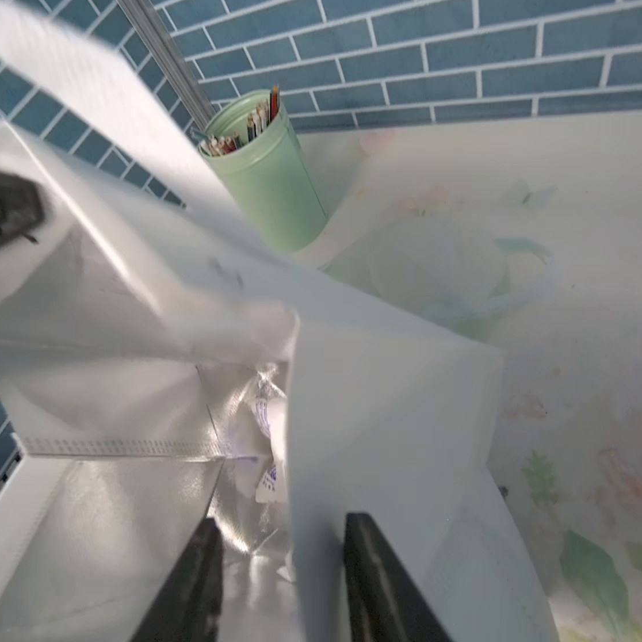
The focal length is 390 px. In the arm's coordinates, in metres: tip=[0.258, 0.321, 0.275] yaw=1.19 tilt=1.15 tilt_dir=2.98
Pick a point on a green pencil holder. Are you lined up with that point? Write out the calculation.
Green pencil holder: at (263, 173)
Spot straight below the gripper: (433, 590)
Gap right in the image ≈ -0.086 m
Gap up in the image ≈ 0.368 m
Image right, in the arm's axes = (cos(yaw), sin(yaw)) = (cos(1.19), sin(1.19)) = (0.372, 0.928)
Image up, in the arm's axes = (-sin(yaw), cos(yaw)) = (-0.928, 0.372)
Move = gap right × image right + gap up × image up = -0.086 × (0.372, 0.928) + 0.368 × (-0.928, 0.372) = (-0.373, 0.057) m
Goal = tip + move = (0.258, 0.321) + (-0.373, 0.057) = (-0.115, 0.378) m
Length of the move = √((-0.373)² + 0.057²) = 0.377 m
Lined up (within 0.02 m)? 0.377 ≥ 0.02, so no
